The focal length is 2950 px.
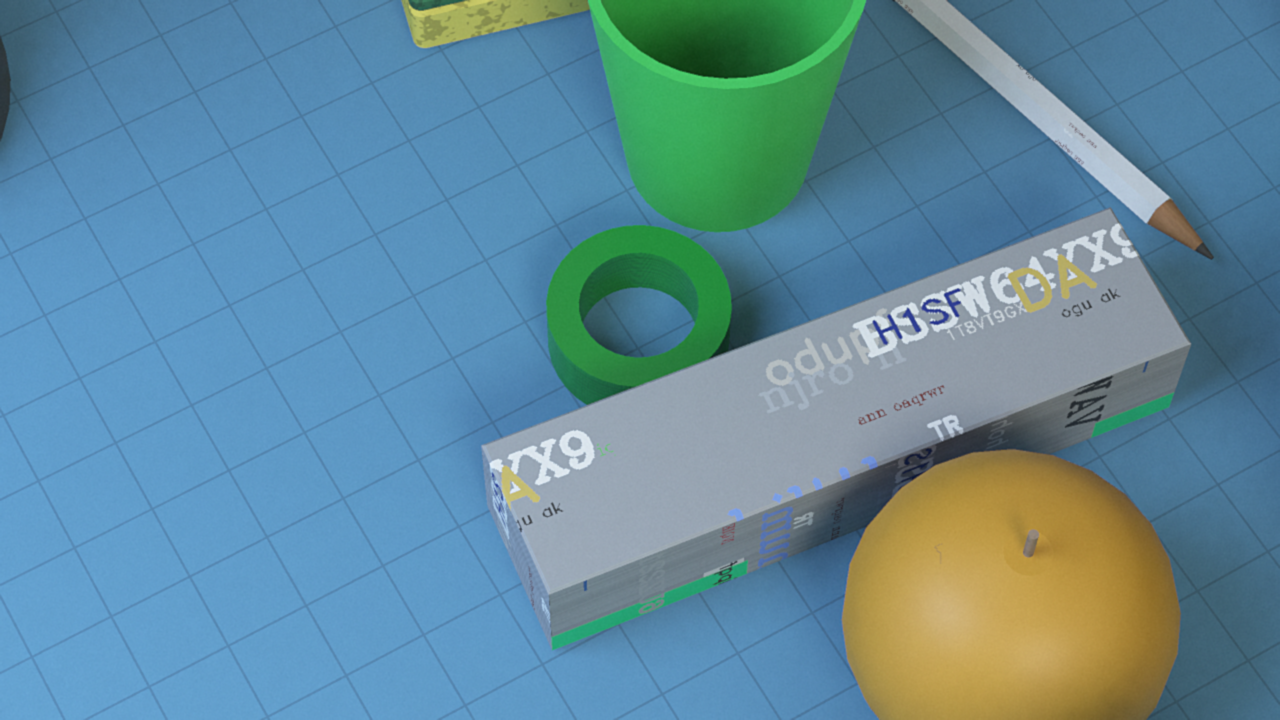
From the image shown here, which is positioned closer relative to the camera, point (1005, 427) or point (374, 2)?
point (1005, 427)

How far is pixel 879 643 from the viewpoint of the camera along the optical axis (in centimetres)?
69.9

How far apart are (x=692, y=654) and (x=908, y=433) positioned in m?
0.080

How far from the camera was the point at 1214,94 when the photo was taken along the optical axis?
2.751ft

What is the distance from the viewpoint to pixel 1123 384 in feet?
2.504

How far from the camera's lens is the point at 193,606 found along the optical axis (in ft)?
2.503

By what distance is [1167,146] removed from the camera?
830 mm

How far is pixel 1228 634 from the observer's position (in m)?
0.760

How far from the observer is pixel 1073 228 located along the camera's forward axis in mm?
774

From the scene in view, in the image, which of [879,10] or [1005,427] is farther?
[879,10]

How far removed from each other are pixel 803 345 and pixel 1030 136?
0.117 meters

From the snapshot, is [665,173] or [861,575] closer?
[861,575]

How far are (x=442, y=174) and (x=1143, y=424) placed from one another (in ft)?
0.675

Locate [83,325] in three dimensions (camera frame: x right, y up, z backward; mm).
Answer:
(-152, 9, -802)

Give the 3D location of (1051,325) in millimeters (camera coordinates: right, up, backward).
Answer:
(106, 9, -760)

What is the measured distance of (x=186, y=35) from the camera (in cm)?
84.7

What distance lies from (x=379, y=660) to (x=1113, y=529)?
0.192 m
